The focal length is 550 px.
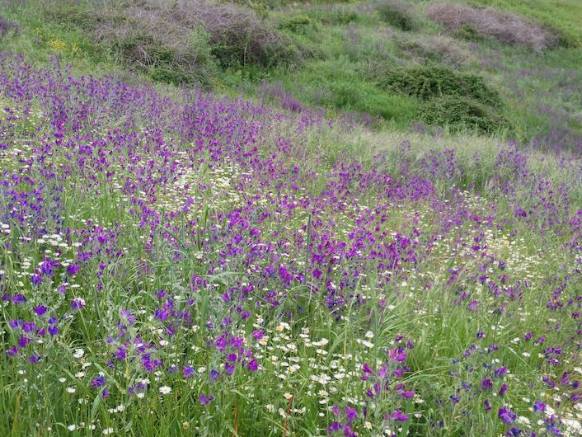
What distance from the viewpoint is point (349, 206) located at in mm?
5336

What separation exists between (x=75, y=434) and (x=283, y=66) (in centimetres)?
1559

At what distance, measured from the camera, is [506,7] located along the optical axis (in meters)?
35.7

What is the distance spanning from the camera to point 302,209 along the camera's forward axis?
5.08 metres

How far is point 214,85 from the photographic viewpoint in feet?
43.7

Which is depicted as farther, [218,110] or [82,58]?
[82,58]

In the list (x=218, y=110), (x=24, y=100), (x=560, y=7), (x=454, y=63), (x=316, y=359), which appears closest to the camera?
(x=316, y=359)

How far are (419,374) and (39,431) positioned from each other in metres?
1.65

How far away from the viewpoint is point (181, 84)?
1207cm

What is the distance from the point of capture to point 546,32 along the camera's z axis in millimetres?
31124

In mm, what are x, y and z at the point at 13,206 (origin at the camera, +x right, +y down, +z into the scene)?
(-1646, -72, 3268)

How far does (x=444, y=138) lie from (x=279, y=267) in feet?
32.1

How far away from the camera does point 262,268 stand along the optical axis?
3.17 m

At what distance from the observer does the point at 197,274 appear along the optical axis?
9.79 feet

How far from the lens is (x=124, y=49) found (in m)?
12.9

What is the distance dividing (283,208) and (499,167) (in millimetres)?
5542

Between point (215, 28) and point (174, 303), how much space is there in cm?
1434

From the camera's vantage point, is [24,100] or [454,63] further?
[454,63]

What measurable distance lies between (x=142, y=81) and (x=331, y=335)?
9585mm

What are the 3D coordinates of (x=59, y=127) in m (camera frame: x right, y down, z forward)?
(-2.23, -0.88, 5.29)

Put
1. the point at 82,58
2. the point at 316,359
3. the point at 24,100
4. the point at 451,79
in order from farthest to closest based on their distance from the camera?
1. the point at 451,79
2. the point at 82,58
3. the point at 24,100
4. the point at 316,359

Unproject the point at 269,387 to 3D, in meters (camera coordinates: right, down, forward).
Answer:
(-0.09, 0.72, 2.35)

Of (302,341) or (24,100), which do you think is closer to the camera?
(302,341)
